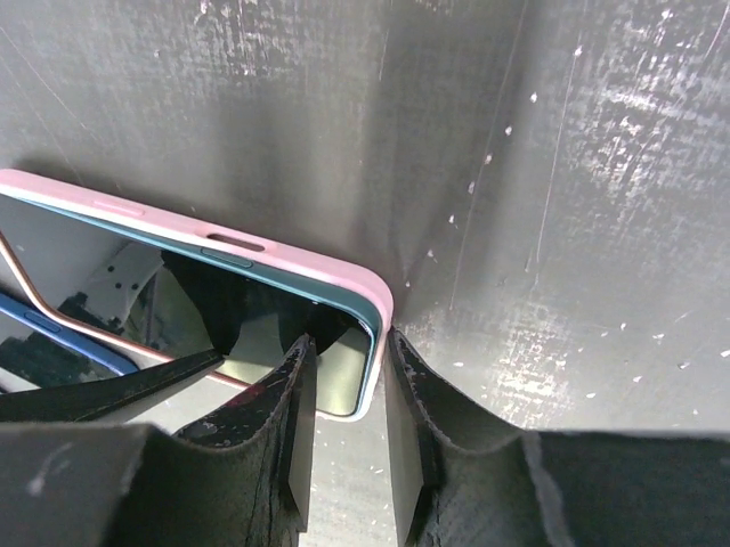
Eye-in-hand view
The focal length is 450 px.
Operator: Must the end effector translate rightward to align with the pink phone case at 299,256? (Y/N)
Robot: N
